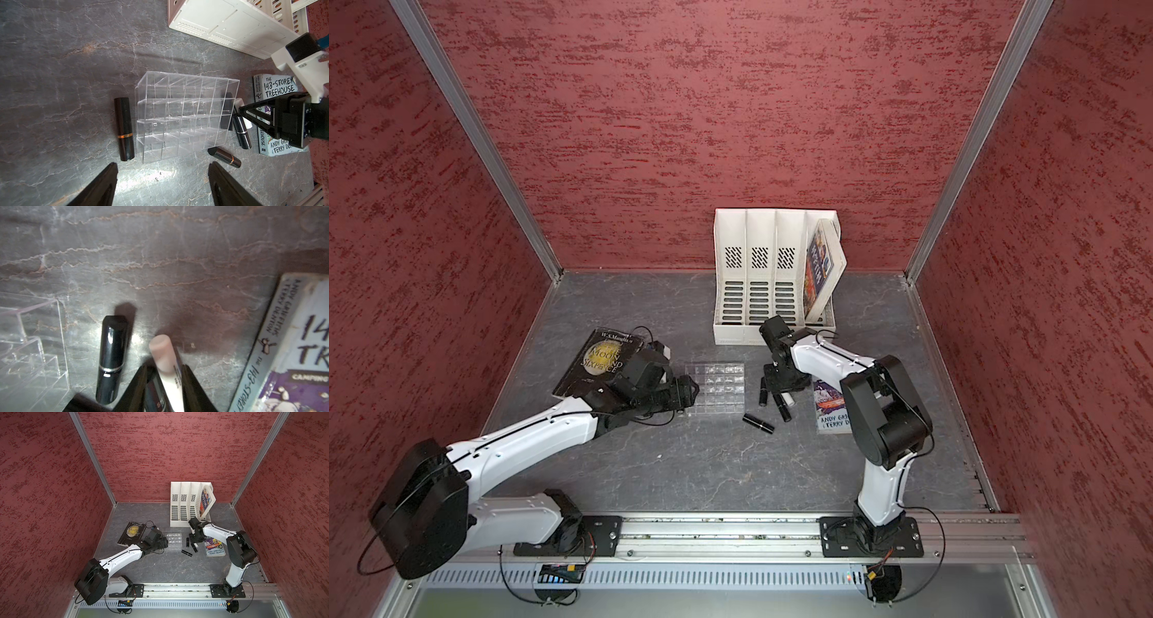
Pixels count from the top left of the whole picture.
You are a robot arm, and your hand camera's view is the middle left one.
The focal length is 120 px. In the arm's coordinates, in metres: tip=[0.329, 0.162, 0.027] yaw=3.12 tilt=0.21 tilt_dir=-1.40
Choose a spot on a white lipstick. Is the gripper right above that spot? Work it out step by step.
White lipstick: at (167, 366)
Where the gripper would land: (163, 372)
Offset right in the picture ≈ 0.004 m
Offset up in the picture ≈ 0.005 m
Picture right, in the arm's axes = (cos(yaw), sin(yaw)) = (cos(3.12), sin(3.12)) = (-1.000, 0.022)
Picture up, in the arm's axes = (-sin(yaw), cos(yaw)) = (-0.022, -1.000)
Move = offset right × picture right + offset up × picture up = 0.004 × (-1.000, 0.022) + 0.005 × (-0.022, -1.000) = (-0.004, -0.005) m
Goal = tip + move = (0.329, 0.162) + (-0.004, -0.005) = (0.325, 0.157) m
Length of the move = √((-0.004)² + (-0.005)²) = 0.006 m
Lined up (within 0.02 m)? 0.006 < 0.02, so yes
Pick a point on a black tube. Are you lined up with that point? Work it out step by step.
Black tube: at (156, 393)
Where the gripper would land: (163, 372)
Offset right in the picture ≈ -0.005 m
Offset up in the picture ≈ -0.025 m
Picture right, in the arm's axes = (cos(yaw), sin(yaw)) = (cos(3.12), sin(3.12)) = (-1.000, 0.022)
Picture up, in the arm's axes = (-sin(yaw), cos(yaw)) = (-0.022, -1.000)
Move = offset right × picture right + offset up × picture up = -0.005 × (-1.000, 0.022) + (-0.025) × (-0.022, -1.000) = (0.006, 0.025) m
Goal = tip + move = (0.329, 0.162) + (0.006, 0.025) = (0.335, 0.187) m
Length of the move = √(0.006² + 0.025²) = 0.026 m
Lined up (within 0.02 m)? 0.026 ≥ 0.02, so no
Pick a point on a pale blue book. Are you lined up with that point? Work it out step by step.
Pale blue book: at (293, 348)
Where the gripper would land: (163, 372)
Offset right in the picture ≈ 0.092 m
Offset up in the picture ≈ 0.026 m
Picture right, in the arm's axes = (cos(yaw), sin(yaw)) = (cos(3.12), sin(3.12)) = (-1.000, 0.022)
Picture up, in the arm's axes = (-sin(yaw), cos(yaw)) = (-0.022, -1.000)
Move = offset right × picture right + offset up × picture up = 0.092 × (-1.000, 0.022) + 0.026 × (-0.022, -1.000) = (-0.093, -0.024) m
Goal = tip + move = (0.329, 0.162) + (-0.093, -0.024) = (0.236, 0.138) m
Length of the move = √((-0.093)² + (-0.024)²) = 0.096 m
Lined up (within 0.02 m)? 0.096 ≥ 0.02, so no
